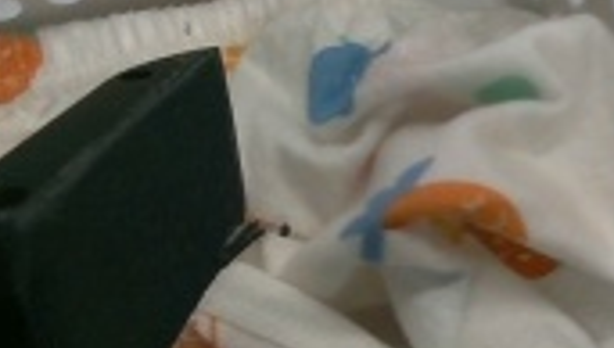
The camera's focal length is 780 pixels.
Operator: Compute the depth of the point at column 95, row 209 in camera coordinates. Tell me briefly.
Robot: That's 79 millimeters.
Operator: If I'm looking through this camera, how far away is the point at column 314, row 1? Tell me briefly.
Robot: Close to 198 millimeters.
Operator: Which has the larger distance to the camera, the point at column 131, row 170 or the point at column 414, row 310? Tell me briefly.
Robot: I'd go with the point at column 414, row 310.
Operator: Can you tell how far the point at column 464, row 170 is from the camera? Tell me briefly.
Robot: About 135 millimeters from the camera.
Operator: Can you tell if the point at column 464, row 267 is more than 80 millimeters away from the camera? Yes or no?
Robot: Yes
